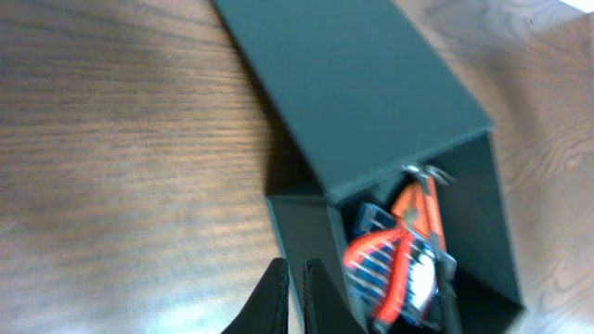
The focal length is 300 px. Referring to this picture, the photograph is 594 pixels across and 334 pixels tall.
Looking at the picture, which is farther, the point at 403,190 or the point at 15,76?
the point at 403,190

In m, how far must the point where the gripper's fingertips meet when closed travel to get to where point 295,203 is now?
0.11

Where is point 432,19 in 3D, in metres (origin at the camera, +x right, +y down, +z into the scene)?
(0.170, -0.187, 0.379)

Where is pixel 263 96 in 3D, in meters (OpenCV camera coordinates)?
(-0.028, -0.056, 0.239)

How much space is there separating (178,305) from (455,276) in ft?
0.93

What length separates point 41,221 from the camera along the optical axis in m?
0.16

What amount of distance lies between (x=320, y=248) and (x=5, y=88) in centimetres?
19.3

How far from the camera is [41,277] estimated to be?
0.520ft

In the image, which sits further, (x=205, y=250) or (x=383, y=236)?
(x=383, y=236)

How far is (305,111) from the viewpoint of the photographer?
0.19 meters

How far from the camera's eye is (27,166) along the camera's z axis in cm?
15.8

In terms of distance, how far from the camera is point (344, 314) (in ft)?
0.20

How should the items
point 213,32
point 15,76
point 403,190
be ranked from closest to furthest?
point 15,76 < point 213,32 < point 403,190

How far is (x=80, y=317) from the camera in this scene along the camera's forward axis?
0.17 metres

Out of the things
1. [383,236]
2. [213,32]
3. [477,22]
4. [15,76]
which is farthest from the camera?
[477,22]

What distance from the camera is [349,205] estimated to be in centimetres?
27.5

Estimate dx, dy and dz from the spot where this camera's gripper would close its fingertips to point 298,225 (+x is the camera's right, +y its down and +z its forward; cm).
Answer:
(0.1, 0.6, 11.1)

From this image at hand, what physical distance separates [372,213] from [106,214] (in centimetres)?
21.2

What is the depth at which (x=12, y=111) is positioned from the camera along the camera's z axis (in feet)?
0.51

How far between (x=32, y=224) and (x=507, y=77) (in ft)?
2.01

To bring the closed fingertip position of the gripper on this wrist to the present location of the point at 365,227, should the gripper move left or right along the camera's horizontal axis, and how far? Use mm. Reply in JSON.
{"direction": "right", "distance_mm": 62}

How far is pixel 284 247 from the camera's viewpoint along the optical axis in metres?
0.24

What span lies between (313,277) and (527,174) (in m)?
0.58

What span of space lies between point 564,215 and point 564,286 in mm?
135

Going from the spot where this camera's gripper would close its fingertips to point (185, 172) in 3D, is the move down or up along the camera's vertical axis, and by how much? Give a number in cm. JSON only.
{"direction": "up", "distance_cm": 3.0}

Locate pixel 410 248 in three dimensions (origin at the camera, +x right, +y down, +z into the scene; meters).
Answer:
(0.105, 0.076, 0.281)

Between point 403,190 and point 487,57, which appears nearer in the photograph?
point 403,190
